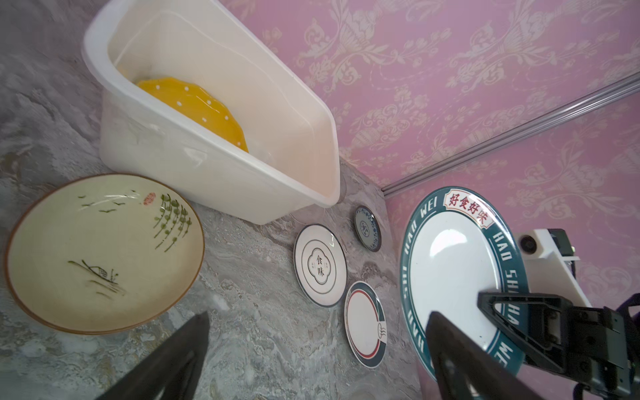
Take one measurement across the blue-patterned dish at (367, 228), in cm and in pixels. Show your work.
Actual span ≈ 15.0 cm
Edge pixels: (361, 205), (372, 251)
Apparent span = √((372 - 361)² + (251 - 205)²) = 47 px
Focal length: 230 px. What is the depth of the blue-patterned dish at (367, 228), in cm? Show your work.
Depth = focal length · actual span / apparent span = 230 · 15.0 / 47 = 73.4 cm
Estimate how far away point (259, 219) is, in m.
0.42
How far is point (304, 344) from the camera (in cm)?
43.6
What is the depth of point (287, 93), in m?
0.42
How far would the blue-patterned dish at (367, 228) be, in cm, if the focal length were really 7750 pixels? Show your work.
Depth = focal length · actual span / apparent span = 7750 · 15.0 / 47 = 2473.4 cm
